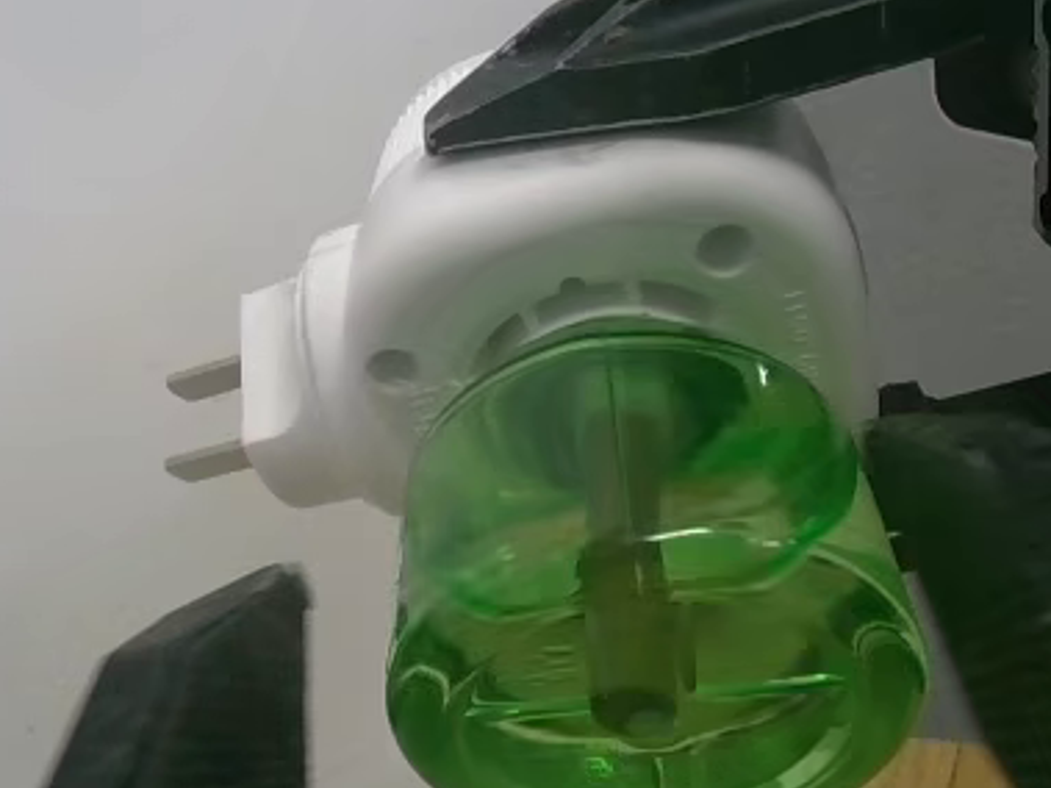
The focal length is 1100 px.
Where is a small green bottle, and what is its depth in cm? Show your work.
Position in the image: (658, 639)
Edges: (403, 562), (910, 615)
Size in pixels = √((910 − 403)² + (615 − 562)²) = 510 px
Physical size ≈ 4.6 cm
Depth = focal length × physical size / size in pixels = 1100 × 4.6 / 510 = 9.9 cm
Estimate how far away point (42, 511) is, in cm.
22.5
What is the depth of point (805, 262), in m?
0.101
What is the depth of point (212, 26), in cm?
25.4
